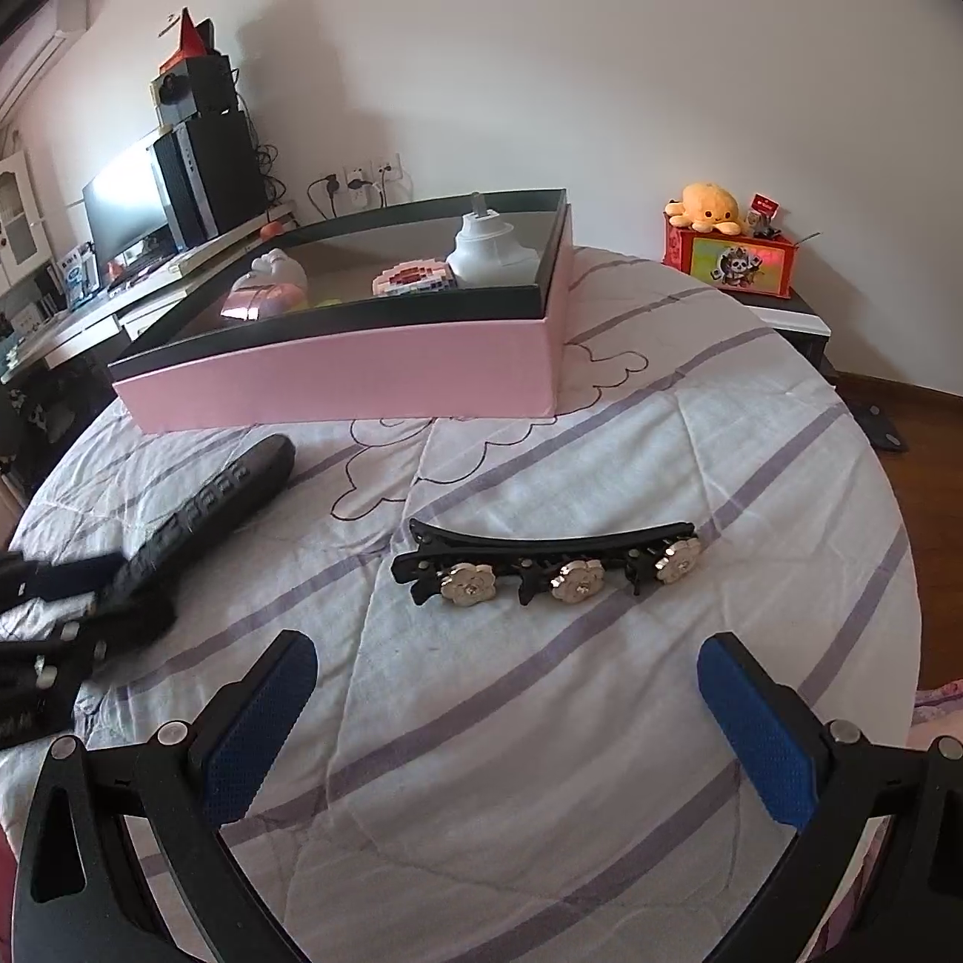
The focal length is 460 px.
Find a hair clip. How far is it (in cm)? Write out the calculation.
Position in the image: (457, 567)
Edges: (393, 561), (693, 566)
Size in the image = sqrt((693 - 393)^2 + (566 - 561)^2) = 300 px
Physical size ≈ 9.0 cm
Depth = focal length * physical size / size in the image = 460 * 9.0 / 300 = 13.8 cm
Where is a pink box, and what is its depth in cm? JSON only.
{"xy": [440, 369], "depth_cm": 18.2}
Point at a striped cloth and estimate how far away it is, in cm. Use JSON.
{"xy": [498, 780], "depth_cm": 9.8}
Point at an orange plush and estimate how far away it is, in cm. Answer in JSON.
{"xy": [704, 209], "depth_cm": 84.2}
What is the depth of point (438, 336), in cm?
17.1
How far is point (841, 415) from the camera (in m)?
0.174
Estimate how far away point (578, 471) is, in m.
0.165
